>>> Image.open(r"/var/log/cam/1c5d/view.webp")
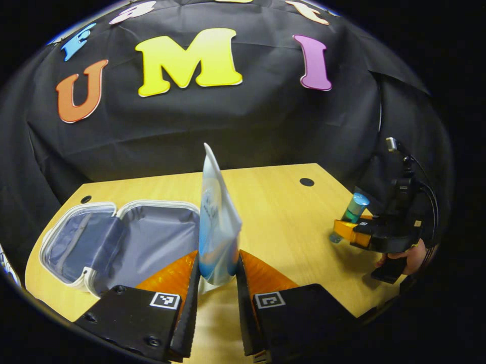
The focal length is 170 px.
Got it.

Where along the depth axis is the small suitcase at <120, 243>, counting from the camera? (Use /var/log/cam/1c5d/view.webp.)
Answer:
The distance between the lens and the small suitcase at <120, 243> is 24.9 cm.
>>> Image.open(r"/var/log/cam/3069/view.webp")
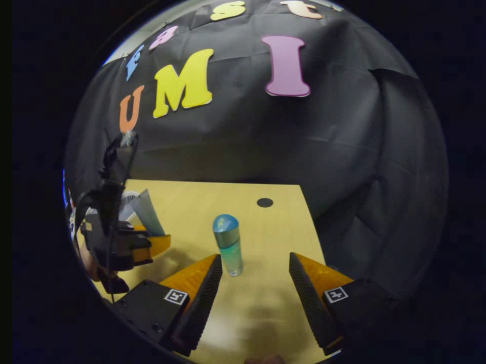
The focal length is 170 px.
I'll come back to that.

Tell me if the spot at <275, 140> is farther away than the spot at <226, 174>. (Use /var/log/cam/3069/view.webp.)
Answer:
No.
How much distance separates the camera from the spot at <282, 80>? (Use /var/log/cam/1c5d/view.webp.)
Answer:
The distance between the camera and the spot at <282, 80> comes out to 44.5 cm.
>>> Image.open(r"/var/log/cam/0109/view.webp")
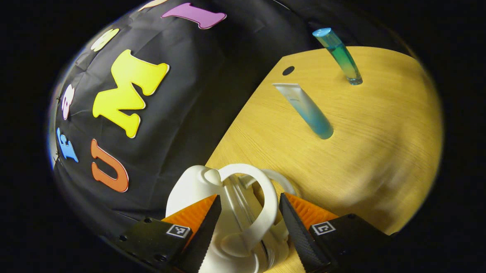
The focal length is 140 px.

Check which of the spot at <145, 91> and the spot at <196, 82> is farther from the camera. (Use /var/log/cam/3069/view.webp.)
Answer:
Of the pair the spot at <145, 91> and the spot at <196, 82>, the one farther out is the spot at <145, 91>.
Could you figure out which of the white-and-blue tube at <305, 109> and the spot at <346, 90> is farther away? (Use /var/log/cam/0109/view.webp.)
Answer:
Of the white-and-blue tube at <305, 109> and the spot at <346, 90>, the one with the larger depth is the spot at <346, 90>.
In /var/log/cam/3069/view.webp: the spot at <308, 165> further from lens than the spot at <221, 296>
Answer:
Yes.
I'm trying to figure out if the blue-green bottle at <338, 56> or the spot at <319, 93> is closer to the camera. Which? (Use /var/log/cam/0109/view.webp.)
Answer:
Between the blue-green bottle at <338, 56> and the spot at <319, 93>, the one closer to the camera is the blue-green bottle at <338, 56>.
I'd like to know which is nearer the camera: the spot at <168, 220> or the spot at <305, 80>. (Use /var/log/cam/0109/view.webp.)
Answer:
Depth-wise, of the spot at <168, 220> and the spot at <305, 80>, the nearer is the spot at <168, 220>.
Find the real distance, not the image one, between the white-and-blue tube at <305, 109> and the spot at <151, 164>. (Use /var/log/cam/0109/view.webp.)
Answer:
The direct distance between the white-and-blue tube at <305, 109> and the spot at <151, 164> works out to 62.8 cm.
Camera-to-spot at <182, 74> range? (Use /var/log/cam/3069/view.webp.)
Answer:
In camera coordinates, the spot at <182, 74> has a depth of 53.3 cm.
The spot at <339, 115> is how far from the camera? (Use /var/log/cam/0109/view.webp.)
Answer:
The spot at <339, 115> is at a depth of 19.3 cm.
